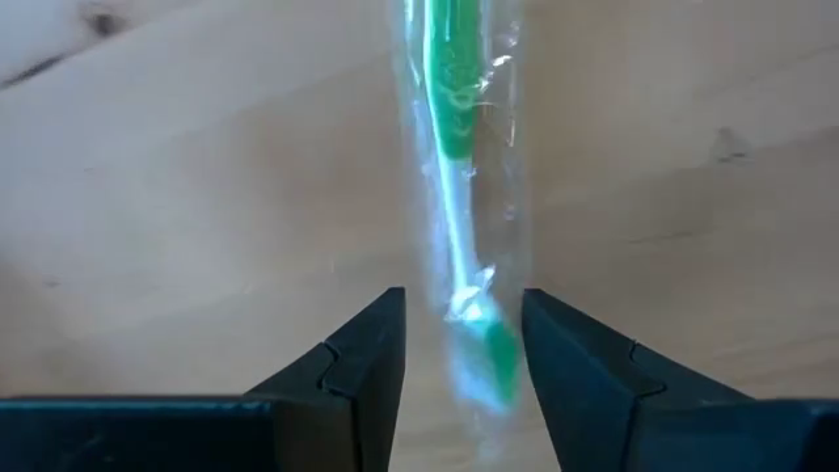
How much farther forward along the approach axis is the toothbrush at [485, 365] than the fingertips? ~0.5 centimeters
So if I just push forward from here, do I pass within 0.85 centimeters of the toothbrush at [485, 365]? No
